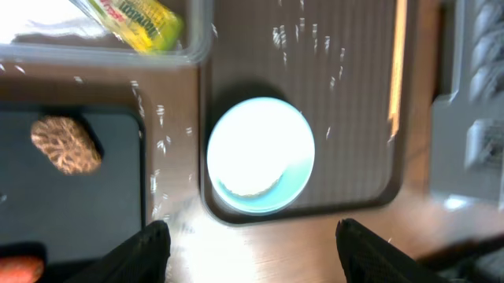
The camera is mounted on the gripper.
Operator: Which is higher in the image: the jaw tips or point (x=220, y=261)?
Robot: the jaw tips
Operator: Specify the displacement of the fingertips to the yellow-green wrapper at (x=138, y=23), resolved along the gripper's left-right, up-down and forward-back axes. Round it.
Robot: left by 12 centimeters / up by 7 centimeters / forward by 21 centimeters
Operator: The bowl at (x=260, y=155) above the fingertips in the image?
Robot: yes
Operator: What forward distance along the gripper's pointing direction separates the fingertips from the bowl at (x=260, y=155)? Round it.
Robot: 20 centimeters
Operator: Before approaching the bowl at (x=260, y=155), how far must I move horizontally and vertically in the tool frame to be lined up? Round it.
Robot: right by 1 centimeter / down by 8 centimeters
